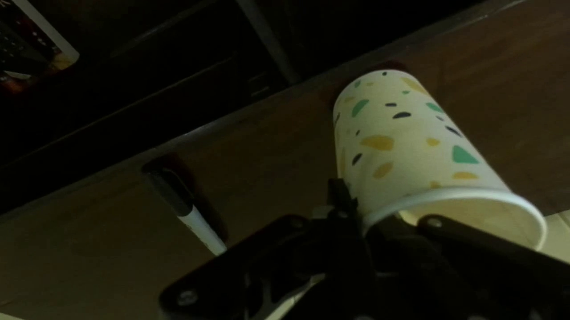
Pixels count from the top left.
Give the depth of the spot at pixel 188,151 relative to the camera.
9.3in.
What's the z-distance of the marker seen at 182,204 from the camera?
9.8in.
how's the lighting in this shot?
it's pretty dim, with the top left mostly in shadow.
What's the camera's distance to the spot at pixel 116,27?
16.7in.
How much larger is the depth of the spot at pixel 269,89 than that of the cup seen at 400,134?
3.6in.
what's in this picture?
a speckled cup and a marker with a black cap are on a dark brown surface, with a black gripper in front of them.
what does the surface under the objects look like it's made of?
dark brown wood
